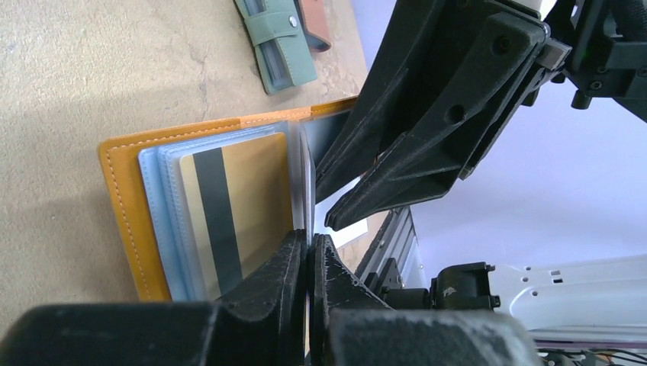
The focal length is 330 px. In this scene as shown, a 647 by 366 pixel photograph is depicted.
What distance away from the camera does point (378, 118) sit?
0.563 ft

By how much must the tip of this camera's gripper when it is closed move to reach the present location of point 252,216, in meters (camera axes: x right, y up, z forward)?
(-0.029, 0.009, 0.010)

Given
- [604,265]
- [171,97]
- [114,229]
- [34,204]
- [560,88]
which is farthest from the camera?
[560,88]

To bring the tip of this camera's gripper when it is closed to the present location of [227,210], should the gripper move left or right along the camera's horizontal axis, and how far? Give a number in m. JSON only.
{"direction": "left", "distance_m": 0.038}

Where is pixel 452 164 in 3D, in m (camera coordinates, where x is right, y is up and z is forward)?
(0.070, 0.011, 0.185)

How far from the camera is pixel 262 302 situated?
73mm

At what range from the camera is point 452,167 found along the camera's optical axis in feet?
0.61

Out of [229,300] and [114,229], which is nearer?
[229,300]

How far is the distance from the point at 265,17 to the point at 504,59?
0.654ft

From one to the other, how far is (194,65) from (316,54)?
0.22 metres

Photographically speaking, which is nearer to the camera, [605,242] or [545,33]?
[545,33]

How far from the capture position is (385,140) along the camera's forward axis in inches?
7.33

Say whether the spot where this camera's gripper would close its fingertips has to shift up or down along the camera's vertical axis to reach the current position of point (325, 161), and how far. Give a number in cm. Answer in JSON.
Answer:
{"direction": "up", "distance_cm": 3.7}

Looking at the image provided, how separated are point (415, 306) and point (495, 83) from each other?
34.2cm

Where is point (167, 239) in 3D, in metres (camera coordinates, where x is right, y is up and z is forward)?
(-0.067, -0.023, 0.136)

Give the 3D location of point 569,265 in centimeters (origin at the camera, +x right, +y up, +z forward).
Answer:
(26.2, -8.8, 35.2)

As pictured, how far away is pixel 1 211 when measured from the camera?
0.12 meters

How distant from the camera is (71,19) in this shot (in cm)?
15.5

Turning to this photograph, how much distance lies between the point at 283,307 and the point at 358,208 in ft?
0.34

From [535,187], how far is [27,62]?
2.252 ft

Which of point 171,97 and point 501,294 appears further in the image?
point 501,294

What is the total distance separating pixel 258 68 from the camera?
28.8 centimetres

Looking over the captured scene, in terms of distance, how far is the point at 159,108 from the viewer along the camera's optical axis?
7.55 inches

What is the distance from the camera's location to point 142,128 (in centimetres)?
18.0

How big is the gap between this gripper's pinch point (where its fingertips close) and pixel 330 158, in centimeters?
4.7

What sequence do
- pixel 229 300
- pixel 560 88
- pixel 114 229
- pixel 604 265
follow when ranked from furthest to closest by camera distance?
pixel 560 88 > pixel 604 265 > pixel 114 229 > pixel 229 300

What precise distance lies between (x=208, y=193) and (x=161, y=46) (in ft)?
0.39
